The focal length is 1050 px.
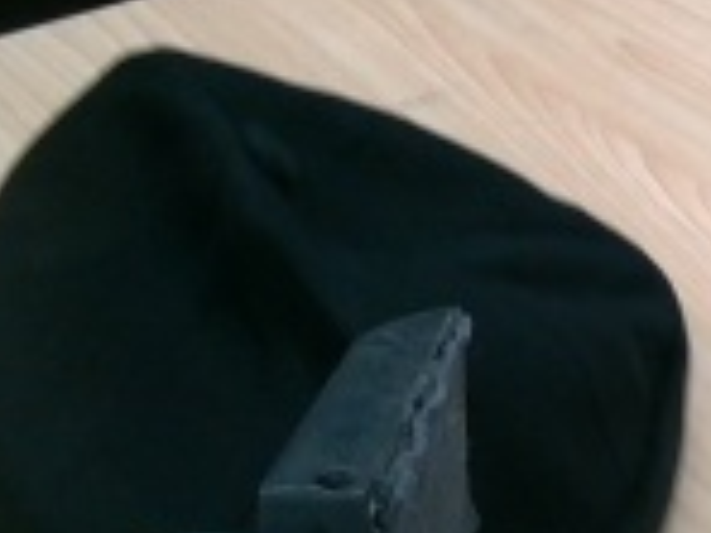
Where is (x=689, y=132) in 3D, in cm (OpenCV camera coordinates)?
(13.0, -5.4, 39.5)

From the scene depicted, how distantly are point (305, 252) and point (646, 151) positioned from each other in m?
0.20

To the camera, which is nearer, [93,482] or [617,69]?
[93,482]

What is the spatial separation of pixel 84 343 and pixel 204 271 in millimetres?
29

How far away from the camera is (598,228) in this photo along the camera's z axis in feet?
0.94

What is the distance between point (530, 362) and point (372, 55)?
0.26 meters

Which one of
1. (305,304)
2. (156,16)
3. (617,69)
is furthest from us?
(156,16)

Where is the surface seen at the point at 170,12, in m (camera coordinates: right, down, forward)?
(-0.077, -0.112, 0.500)

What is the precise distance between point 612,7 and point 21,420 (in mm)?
342

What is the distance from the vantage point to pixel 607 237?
0.28m

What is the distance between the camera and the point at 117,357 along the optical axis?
0.774 feet

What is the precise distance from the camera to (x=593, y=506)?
0.22 meters

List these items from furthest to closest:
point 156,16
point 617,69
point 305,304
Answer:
point 156,16, point 617,69, point 305,304

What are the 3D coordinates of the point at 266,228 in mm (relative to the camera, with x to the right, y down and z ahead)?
(-17, -8, 230)

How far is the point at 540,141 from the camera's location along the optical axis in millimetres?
398

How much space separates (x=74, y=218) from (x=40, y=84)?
0.22m

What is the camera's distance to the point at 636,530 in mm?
230

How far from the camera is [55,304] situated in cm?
24.9

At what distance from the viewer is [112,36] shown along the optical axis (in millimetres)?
487

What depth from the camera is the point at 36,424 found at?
23.5cm

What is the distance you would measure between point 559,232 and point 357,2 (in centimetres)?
25.2

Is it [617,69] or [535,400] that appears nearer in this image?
[535,400]
